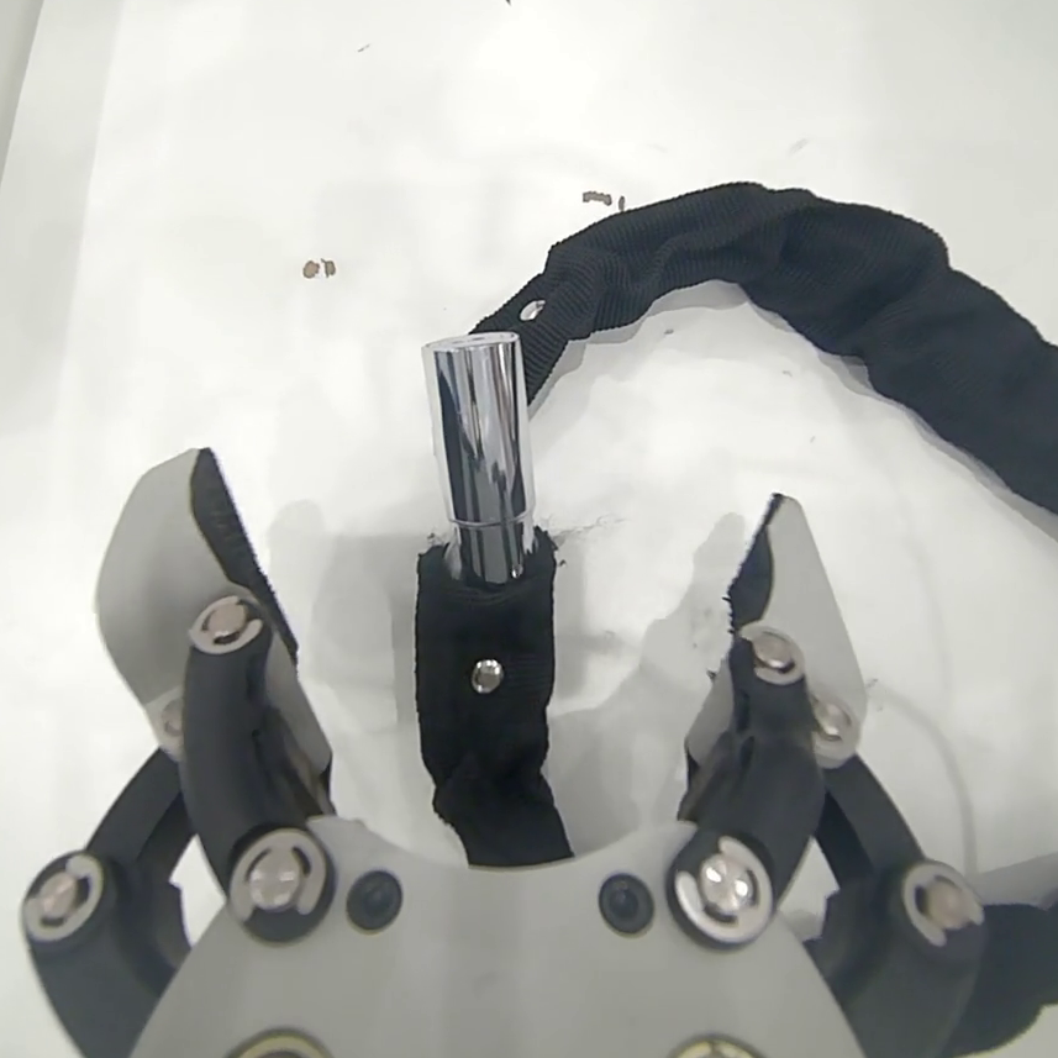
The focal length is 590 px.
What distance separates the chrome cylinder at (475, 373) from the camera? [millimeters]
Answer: ~106 mm.
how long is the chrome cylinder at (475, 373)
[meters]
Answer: ~0.047 m.
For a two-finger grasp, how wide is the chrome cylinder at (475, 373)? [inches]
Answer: ~0.7 in.
